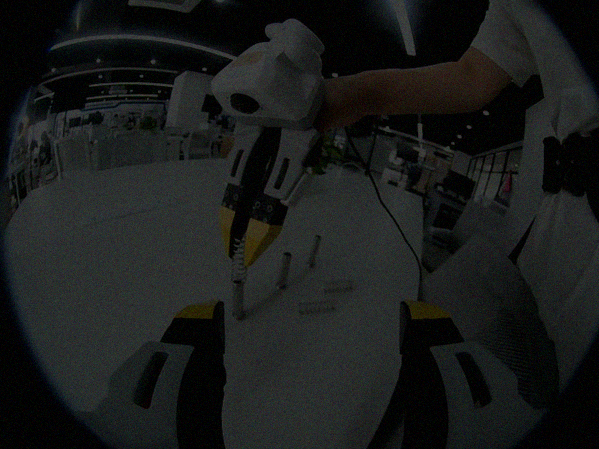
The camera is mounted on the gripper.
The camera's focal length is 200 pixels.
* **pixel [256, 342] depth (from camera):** 185 millimeters
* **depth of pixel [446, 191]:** 2822 millimeters
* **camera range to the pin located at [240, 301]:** 196 millimeters
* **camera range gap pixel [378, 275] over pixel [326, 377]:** 199 millimeters
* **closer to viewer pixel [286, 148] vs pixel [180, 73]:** Pixel [286, 148]
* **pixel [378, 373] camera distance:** 167 millimeters
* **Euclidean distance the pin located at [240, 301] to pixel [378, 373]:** 182 millimeters
